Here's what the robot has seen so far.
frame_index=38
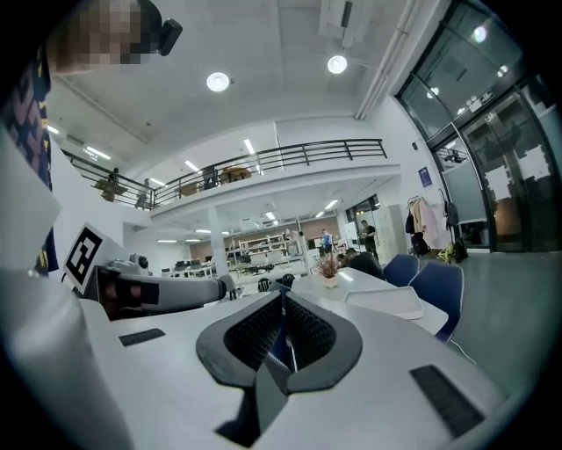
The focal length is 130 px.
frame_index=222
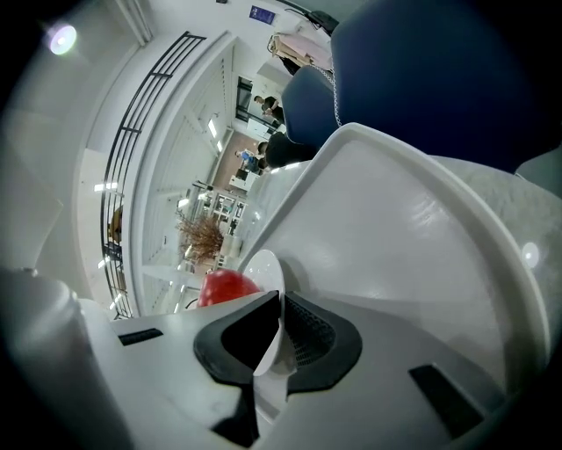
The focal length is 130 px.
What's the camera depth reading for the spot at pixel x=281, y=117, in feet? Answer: 8.8 feet
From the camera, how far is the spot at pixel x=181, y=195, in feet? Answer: 11.6 feet
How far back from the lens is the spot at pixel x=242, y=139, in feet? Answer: 17.3 feet
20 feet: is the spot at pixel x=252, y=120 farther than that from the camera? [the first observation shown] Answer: No
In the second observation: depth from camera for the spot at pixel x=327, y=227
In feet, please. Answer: 0.4 feet
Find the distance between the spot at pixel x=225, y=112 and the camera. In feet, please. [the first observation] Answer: 10.5 feet
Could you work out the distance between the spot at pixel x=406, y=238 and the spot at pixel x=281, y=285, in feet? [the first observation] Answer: 13.8 feet
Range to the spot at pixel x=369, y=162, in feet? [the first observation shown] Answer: 9.8 feet
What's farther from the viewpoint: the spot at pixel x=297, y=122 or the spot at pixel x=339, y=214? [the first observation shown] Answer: The spot at pixel x=339, y=214
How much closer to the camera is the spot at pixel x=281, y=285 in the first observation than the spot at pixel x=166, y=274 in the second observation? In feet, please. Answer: 3.4 feet
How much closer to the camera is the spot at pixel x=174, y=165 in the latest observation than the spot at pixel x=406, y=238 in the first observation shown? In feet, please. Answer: 1.5 feet
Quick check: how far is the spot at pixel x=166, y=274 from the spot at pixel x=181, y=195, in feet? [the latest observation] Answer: 8.2 feet
